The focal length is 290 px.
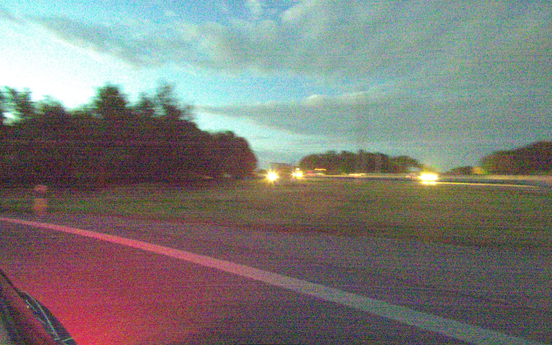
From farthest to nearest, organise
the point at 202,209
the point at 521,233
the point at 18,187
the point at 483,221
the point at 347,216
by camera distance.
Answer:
the point at 18,187 > the point at 202,209 > the point at 347,216 > the point at 483,221 > the point at 521,233

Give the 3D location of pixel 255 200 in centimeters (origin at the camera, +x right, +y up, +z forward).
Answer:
(-77, -135, 1388)

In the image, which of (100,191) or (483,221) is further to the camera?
(100,191)

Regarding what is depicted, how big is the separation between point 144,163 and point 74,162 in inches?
160

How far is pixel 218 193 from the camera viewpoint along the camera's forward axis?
59.3ft

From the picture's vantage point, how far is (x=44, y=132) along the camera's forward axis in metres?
20.5

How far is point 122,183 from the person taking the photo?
1882cm

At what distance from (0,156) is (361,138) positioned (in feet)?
95.9

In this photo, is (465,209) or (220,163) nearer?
(465,209)

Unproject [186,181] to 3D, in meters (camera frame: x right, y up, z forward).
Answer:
(-6.62, -0.74, 22.36)

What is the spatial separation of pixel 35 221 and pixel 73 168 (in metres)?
11.1

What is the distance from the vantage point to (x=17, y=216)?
1025 centimetres

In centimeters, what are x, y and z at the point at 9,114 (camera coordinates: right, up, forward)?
(-2427, 510, 2657)

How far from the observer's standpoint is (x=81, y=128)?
19.8 metres

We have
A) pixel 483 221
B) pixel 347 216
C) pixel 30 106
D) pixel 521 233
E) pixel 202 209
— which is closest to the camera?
pixel 521 233

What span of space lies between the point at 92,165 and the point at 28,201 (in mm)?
3661

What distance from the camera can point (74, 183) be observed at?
704 inches

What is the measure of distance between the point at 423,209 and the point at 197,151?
691 inches

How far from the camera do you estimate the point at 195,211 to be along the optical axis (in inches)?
396

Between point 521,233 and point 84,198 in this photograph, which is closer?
point 521,233

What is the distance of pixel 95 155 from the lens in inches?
764

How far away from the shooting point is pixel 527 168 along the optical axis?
79.4 m

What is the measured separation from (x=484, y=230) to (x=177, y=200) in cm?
1292
